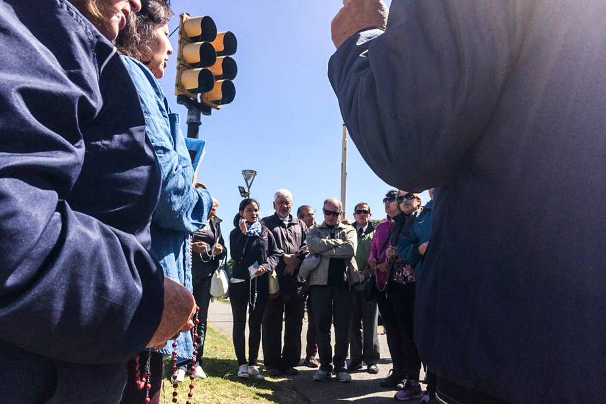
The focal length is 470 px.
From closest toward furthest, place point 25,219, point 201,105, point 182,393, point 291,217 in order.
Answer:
point 25,219 → point 182,393 → point 201,105 → point 291,217

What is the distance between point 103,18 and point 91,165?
1.42ft

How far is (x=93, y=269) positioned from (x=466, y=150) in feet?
2.52

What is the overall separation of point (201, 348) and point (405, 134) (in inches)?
214

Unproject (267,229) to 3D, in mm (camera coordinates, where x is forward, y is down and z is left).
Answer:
(6504, 384, 498)

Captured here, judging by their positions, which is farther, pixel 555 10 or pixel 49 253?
pixel 555 10

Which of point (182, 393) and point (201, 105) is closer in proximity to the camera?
point (182, 393)

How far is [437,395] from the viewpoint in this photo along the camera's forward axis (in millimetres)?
1071

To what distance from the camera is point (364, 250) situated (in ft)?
22.6

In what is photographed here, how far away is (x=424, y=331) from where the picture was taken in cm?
107

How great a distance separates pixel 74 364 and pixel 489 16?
1002 millimetres

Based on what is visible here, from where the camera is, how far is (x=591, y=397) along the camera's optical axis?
0.82 metres

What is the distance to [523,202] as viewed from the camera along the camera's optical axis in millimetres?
915

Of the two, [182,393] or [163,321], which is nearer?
[163,321]

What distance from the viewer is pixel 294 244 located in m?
6.86

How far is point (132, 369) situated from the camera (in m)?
1.41

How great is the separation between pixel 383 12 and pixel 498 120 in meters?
0.45

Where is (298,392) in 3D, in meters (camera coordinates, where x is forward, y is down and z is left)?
(5.15, 2.09, 0.05)

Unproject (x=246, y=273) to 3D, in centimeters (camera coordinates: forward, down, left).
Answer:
(606, 92, 73)

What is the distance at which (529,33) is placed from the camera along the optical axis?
0.96 metres

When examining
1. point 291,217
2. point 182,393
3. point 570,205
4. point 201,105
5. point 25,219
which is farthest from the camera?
point 291,217

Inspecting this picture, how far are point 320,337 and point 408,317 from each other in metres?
1.22

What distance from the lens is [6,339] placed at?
0.69 metres
